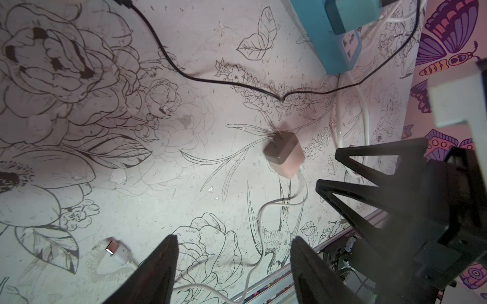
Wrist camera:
find the forward offset of the beige adapter located at x=283, y=151 from the fingertips along the gripper's axis
Roughly is fine. 12 centimetres
How much left-right adjustment before the fingers are lined up with the beige adapter located at x=283, y=151? Roughly is fine. right: 6 centimetres
